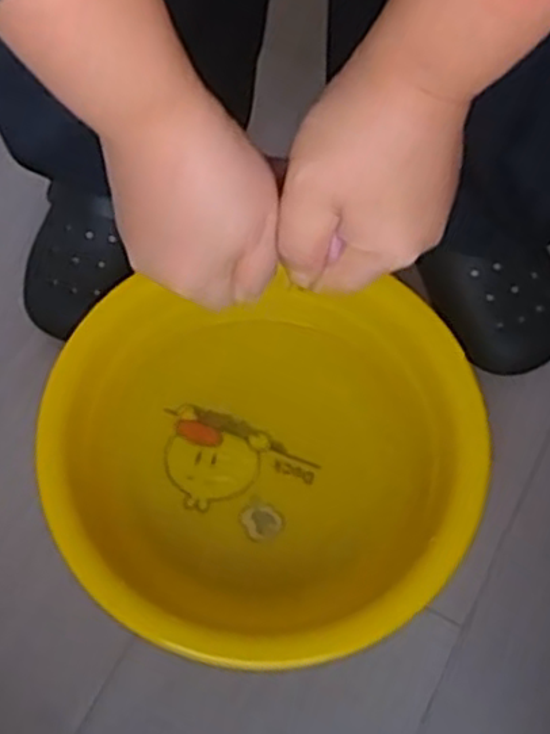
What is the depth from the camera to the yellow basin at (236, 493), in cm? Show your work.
Edges: (35, 471), (490, 471)
Physical size across the line of sight ≈ 31.2 cm
Size in pixels = 490 - 35 = 455 px
Focal length ≈ 840 px
Distance = focal length * physical size / size in pixels = 840 * 31.2 / 455 = 57.6 cm
